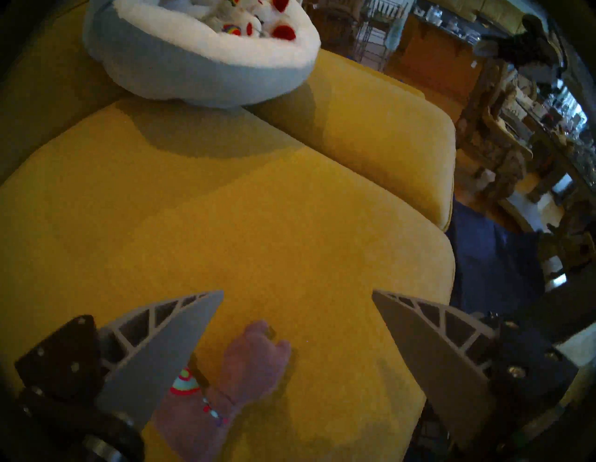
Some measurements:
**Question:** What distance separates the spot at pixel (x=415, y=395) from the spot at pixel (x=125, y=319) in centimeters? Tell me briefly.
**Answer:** approx 26.2 cm

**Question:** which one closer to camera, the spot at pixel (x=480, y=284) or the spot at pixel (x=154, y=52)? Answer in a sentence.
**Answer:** It looks like the spot at pixel (x=154, y=52) is nearer.

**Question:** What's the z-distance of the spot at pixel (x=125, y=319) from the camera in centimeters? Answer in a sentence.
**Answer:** I'd say 6.5 cm.

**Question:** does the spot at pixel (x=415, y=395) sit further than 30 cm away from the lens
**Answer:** No

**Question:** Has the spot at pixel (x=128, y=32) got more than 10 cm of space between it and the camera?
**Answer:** Yes

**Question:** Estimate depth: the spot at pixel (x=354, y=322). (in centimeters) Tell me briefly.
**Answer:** Somewhere near 22.8 cm.

